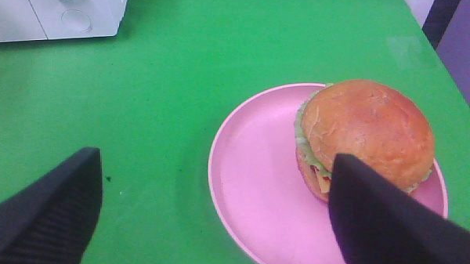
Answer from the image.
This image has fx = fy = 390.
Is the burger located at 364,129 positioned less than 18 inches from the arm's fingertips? yes
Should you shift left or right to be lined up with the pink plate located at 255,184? The pink plate located at 255,184? right.
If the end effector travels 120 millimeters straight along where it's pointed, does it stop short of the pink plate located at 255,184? yes
